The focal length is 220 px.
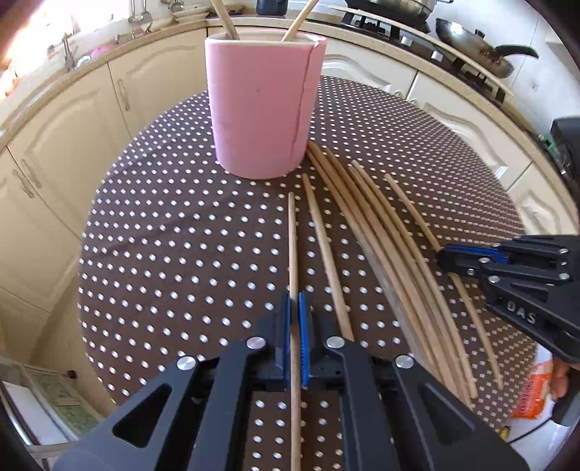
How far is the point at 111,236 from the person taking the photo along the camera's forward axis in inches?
5.12

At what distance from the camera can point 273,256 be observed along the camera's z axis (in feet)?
0.457

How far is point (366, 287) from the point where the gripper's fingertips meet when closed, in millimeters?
49

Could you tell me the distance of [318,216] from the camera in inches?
6.06

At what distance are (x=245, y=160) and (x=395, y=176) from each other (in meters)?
0.140

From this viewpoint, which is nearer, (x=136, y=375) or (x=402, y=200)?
(x=136, y=375)

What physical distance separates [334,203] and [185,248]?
0.365 ft

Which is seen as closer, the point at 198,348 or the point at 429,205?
the point at 198,348

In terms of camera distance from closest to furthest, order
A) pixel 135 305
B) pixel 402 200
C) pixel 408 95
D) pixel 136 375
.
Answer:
pixel 136 375 < pixel 135 305 < pixel 402 200 < pixel 408 95

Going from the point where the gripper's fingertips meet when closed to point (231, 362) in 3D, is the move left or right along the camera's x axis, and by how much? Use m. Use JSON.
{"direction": "left", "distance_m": 0.020}

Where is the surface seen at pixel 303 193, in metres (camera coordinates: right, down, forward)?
(0.009, -0.037, 0.167)

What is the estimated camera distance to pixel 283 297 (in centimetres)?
11.0

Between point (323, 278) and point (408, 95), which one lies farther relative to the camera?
point (408, 95)

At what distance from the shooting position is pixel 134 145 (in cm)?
18.1

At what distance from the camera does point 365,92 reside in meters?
0.296

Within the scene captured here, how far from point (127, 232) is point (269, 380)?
5.69 inches

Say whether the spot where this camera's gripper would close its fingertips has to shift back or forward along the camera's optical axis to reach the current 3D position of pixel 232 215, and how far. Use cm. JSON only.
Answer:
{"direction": "forward", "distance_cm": 2.0}

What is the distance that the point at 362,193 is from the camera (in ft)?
0.580

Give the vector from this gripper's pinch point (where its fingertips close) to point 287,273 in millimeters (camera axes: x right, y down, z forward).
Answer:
(-2, -16, 5)

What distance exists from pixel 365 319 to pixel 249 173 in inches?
5.19

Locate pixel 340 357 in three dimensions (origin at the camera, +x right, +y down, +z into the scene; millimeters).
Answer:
(18, 41, 72)

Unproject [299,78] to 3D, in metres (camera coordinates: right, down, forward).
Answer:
(0.004, -0.092, 0.102)

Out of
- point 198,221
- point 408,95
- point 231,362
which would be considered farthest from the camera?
point 408,95

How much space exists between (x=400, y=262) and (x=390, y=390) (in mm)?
100

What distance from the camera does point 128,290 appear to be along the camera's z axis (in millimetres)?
116

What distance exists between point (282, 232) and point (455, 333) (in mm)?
149

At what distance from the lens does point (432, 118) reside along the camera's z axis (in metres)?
0.303
